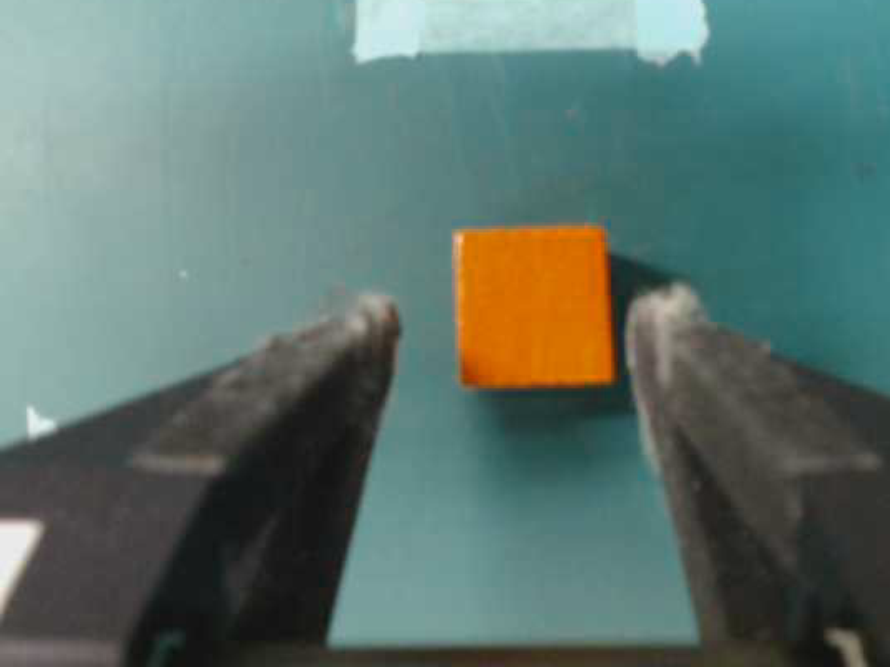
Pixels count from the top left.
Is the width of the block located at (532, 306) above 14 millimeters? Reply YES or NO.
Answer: YES
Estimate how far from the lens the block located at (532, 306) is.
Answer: 17.1 centimeters
